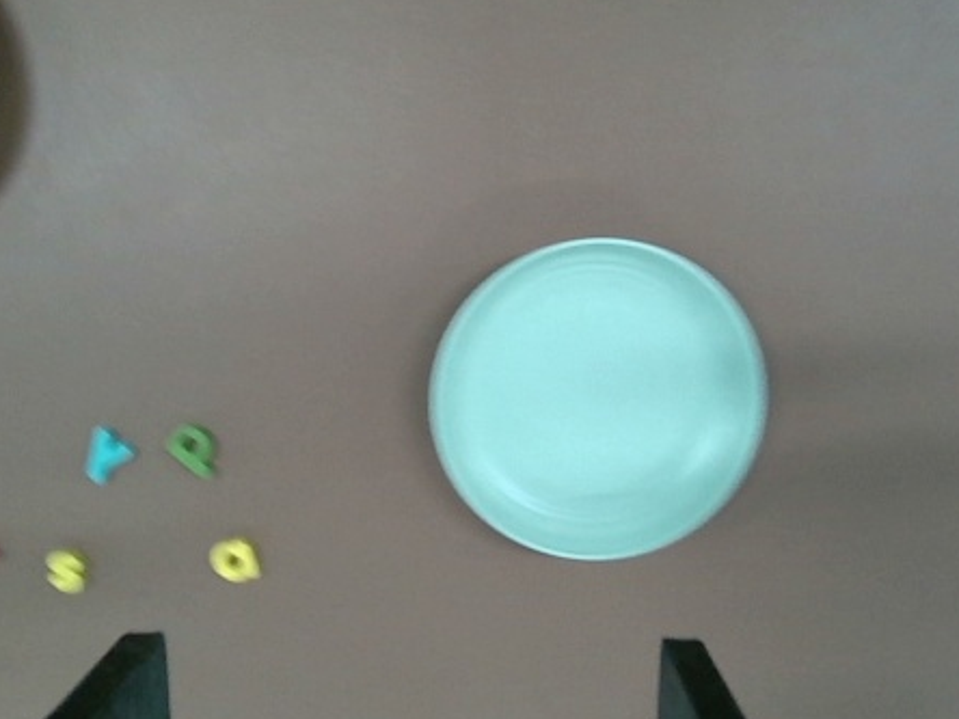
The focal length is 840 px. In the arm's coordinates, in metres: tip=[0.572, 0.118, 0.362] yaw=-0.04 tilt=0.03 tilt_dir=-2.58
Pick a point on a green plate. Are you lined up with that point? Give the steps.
Green plate: pixel (599, 400)
Where the gripper would land: (468, 373)
Offset right in the image ≈ 0.082 m
Offset up in the image ≈ -0.020 m
Image right, in the arm's axes = (cos(yaw), sin(yaw)) = (cos(-0.04), sin(-0.04)) = (0.999, -0.040)
Image up, in the arm's axes = (-sin(yaw), cos(yaw)) = (0.040, 0.999)
Move = offset right × image right + offset up × image up = 0.082 × (0.999, -0.040) + (-0.020) × (0.040, 0.999) = (0.081, -0.023) m
New position = tip + move = (0.572, 0.118) + (0.081, -0.023) = (0.653, 0.095) m
Distance to move = √(0.081² + (-0.023)²) = 0.084 m
Lined up (within 0.02 m)? 0.084 ≥ 0.02, so no
